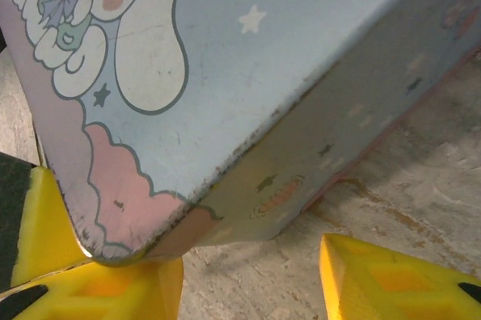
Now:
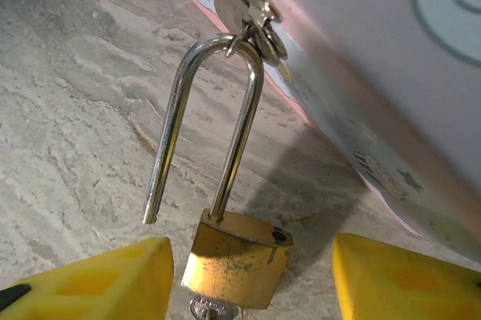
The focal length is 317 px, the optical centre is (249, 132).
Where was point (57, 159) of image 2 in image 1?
[16, 128]
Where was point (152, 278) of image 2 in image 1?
on the gripper
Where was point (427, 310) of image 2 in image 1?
on the gripper
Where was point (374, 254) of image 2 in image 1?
on the gripper
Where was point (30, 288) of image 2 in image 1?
on the gripper
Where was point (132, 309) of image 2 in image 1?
on the gripper
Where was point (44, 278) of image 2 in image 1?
on the gripper
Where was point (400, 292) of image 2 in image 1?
on the gripper
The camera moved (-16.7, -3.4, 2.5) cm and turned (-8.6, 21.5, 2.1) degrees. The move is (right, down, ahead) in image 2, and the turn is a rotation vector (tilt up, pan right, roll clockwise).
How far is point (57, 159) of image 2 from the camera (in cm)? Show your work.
Match in image 1: (16, 128)
Lens distortion: small
With the camera's turn undone = (16, 128) rotated by (8.6, -21.5, -2.1) degrees = (-263, 81)
Shift in x = -263 - 57 = -320 px
Pixels from centre = -263 - 249 = -512 px
Depth = (focal length * move right - pixels from centre * move ahead) / shift = (317 * (-16.7) - (-512) * 2.5) / (-320) = (-5293.9 - (-1280)) / (-320) = -4013.9 / (-320) = 12.5 cm
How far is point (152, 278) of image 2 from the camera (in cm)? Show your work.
Match in image 1: it moves with the camera, so can't triangulate
Depth ~ 7.6 cm
